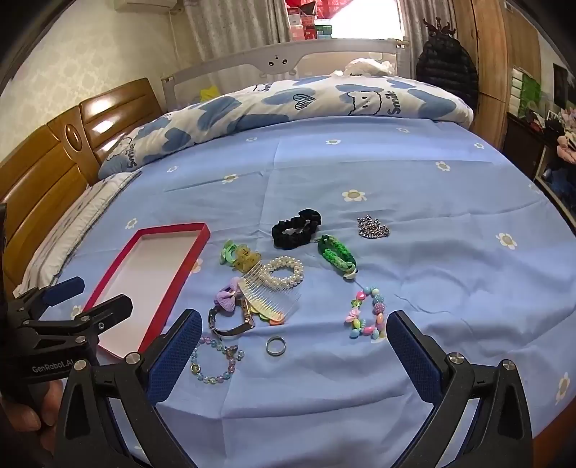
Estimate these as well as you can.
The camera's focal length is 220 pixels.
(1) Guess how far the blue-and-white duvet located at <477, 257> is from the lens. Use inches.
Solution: 10.3 in
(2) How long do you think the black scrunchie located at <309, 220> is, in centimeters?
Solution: 8.6 cm
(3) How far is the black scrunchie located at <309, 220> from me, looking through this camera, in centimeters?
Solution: 38.4 cm
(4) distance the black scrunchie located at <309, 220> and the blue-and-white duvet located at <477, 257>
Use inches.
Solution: 11.7 in
